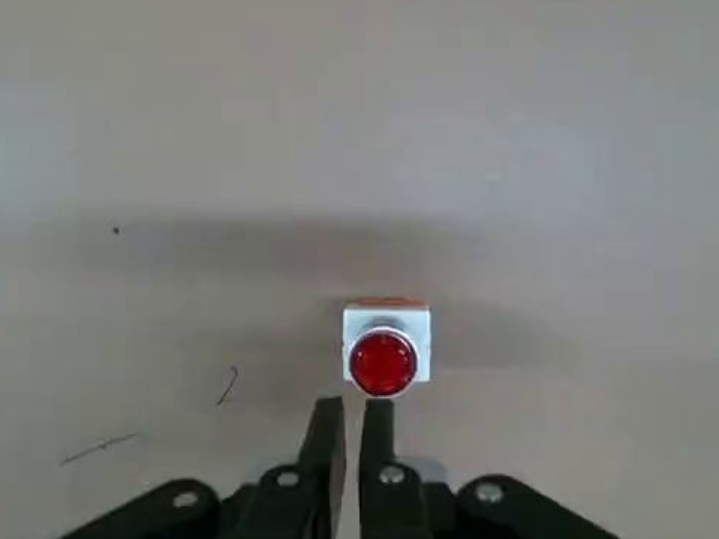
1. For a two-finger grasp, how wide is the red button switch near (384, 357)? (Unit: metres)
Probably around 0.024 metres.
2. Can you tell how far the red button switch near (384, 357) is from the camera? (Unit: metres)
Approximately 0.214 metres.
